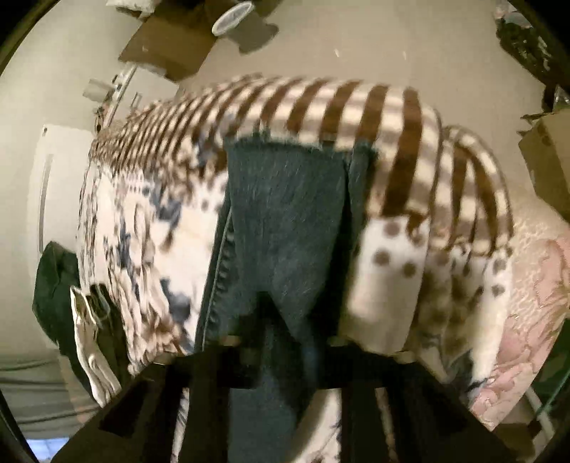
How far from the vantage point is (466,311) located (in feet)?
0.239

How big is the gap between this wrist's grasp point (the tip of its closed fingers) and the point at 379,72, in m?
0.843

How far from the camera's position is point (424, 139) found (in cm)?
8.2

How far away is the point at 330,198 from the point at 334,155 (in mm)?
22

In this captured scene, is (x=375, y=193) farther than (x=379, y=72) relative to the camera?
No

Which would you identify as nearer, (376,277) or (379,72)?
(376,277)

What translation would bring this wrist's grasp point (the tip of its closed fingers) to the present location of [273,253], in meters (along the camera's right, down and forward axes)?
(-0.006, -0.031, -0.022)

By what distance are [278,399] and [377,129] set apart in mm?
154

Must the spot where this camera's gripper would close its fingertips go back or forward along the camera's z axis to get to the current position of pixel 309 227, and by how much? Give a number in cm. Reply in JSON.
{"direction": "back", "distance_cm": 3.0}

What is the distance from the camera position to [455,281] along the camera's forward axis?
2.99 inches

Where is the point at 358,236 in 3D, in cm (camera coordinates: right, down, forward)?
(3.4, -0.2, 9.6)

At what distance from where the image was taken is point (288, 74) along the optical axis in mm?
702

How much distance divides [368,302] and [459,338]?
0.177 feet

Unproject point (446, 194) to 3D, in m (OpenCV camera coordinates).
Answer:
(0.075, -0.022, 0.079)

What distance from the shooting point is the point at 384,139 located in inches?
3.60

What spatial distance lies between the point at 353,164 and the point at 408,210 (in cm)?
3.3

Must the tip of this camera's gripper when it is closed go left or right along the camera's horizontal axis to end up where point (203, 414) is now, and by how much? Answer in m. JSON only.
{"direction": "left", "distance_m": 0.023}

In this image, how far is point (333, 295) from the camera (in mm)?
99

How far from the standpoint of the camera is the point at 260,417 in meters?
0.103

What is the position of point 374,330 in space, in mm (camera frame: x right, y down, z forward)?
(43, 42, 90)

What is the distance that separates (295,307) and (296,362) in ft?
0.102

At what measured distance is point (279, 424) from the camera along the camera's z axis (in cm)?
9.8

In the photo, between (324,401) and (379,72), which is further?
(379,72)

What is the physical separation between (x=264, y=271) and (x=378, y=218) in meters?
0.061

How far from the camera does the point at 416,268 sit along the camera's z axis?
84 millimetres
